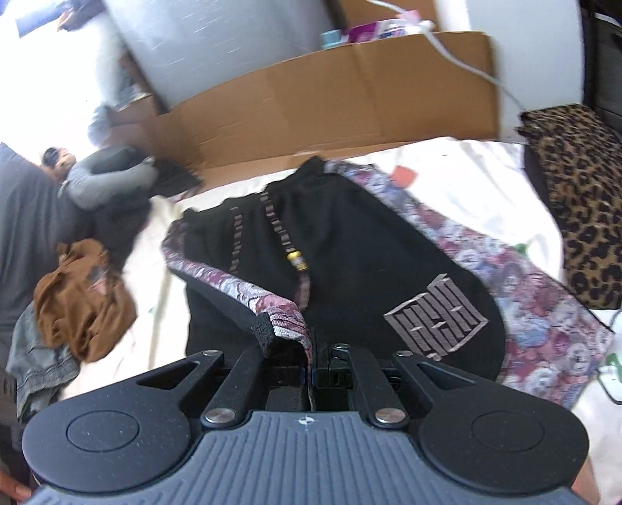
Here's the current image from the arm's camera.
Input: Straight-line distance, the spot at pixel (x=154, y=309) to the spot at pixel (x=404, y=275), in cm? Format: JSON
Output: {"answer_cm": 39.4}
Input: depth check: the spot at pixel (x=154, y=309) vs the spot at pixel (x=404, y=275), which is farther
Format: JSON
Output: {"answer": "spot at pixel (x=154, y=309)"}
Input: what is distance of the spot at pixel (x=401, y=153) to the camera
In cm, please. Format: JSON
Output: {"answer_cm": 46.6}
